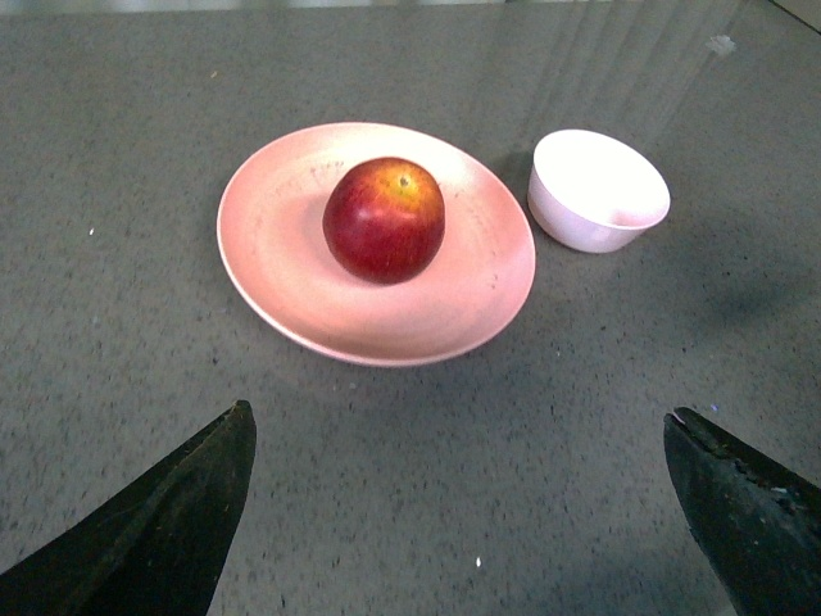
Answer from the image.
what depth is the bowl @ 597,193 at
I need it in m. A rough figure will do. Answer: About 0.47 m from the camera.
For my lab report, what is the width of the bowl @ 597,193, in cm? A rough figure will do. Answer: Around 11 cm across.
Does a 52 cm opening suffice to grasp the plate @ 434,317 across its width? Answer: Yes
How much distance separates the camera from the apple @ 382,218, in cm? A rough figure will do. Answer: About 31 cm from the camera.
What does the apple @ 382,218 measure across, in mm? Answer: Around 78 mm across.
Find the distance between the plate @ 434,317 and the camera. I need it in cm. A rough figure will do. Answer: The depth is 35 cm.
